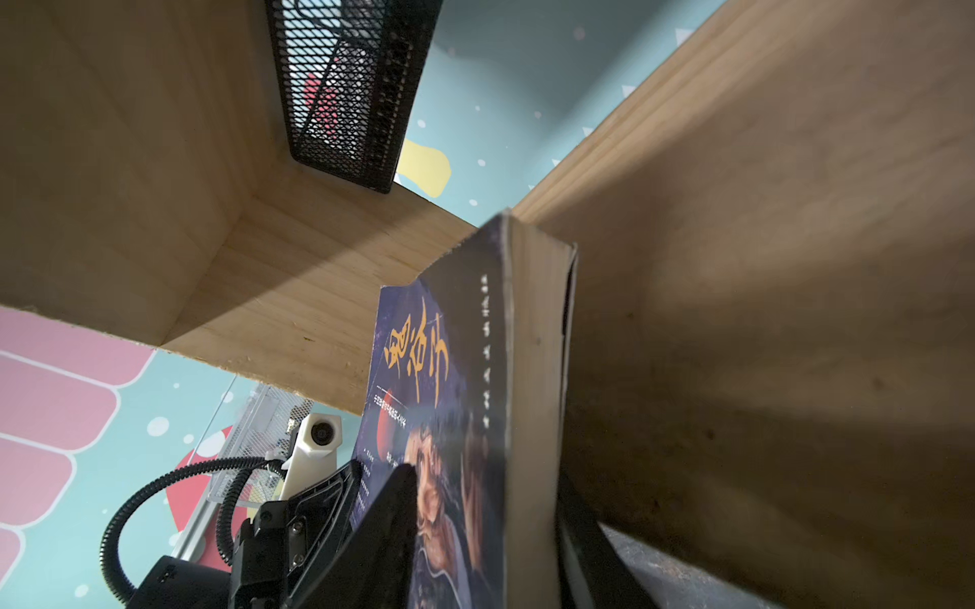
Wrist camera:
The axial distance from the jaws to the book is 0.5 centimeters.
Measured from the fingertips in the gripper frame, the cover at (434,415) lies 1.3 centimeters to the left, 0.7 centimeters up and 1.8 centimeters forward.
From the wrist cam's viewpoint, getting the tool on the book means going up.
